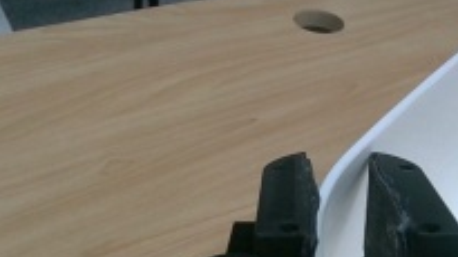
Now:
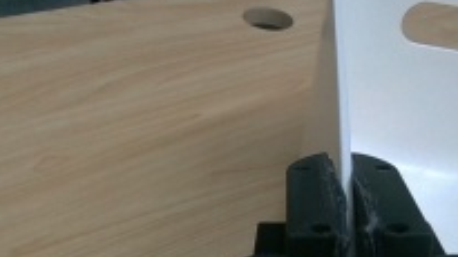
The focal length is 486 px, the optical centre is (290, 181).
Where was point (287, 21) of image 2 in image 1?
[337, 23]
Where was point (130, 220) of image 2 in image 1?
[194, 224]
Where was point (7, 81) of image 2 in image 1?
[71, 86]
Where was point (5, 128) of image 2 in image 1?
[72, 132]
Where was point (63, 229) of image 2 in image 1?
[131, 232]
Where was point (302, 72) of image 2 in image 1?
[355, 76]
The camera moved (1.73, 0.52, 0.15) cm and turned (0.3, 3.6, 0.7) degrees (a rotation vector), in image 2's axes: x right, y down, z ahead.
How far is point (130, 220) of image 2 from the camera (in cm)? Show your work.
Same point in image 1: (194, 224)
Lens distortion: small
Without the rotation = (194, 224) rotated by (-0.3, -3.6, -0.7) degrees = (162, 229)
Shift in x = 162 - 130 = 32 px
Pixels from centre = 162 - 290 = -128 px
Depth = (focal length * move right - pixels from centre * move ahead) / shift = (486 * 1.73 - (-128) * 0.15) / 32 = (840.78 - (-19.2)) / 32 = 859.98 / 32 = 26.9 cm
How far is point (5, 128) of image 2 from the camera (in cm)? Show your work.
Same point in image 1: (72, 132)
Lens distortion: small
Without the rotation = (72, 132) rotated by (-0.3, -3.6, -0.7) degrees = (34, 136)
Shift in x = 34 - 5 = 29 px
Pixels from centre = 34 - 290 = -256 px
Depth = (focal length * move right - pixels from centre * move ahead) / shift = (486 * 1.73 - (-256) * 0.15) / 29 = (840.78 - (-38.4)) / 29 = 879.18 / 29 = 30.3 cm
